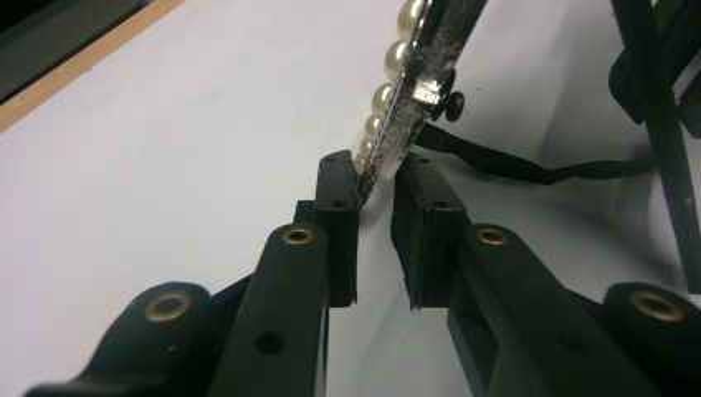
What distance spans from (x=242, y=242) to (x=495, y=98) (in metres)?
0.143

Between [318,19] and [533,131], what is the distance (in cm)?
18.0

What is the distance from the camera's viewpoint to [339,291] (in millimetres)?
87

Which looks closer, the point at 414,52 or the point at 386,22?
the point at 414,52

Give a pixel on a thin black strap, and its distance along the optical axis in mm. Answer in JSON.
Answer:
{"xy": [511, 167], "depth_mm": 156}

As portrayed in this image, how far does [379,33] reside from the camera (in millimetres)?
238

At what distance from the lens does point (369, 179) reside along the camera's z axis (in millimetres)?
99

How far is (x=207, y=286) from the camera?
0.149 m

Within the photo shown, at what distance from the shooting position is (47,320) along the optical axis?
0.154m

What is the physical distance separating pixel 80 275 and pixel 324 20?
0.724 ft

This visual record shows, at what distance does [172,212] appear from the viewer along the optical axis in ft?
0.584

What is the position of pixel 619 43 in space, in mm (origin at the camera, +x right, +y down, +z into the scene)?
(143, -83, 190)

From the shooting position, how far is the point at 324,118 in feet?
0.650

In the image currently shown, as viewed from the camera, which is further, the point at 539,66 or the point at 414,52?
the point at 539,66

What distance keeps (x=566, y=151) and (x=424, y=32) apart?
0.403ft

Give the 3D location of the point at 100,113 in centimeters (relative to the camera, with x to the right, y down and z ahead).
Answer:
(-17.2, -5.9, 24.4)

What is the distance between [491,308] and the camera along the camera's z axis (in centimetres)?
6.4

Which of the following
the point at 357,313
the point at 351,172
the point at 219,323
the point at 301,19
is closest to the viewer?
the point at 219,323
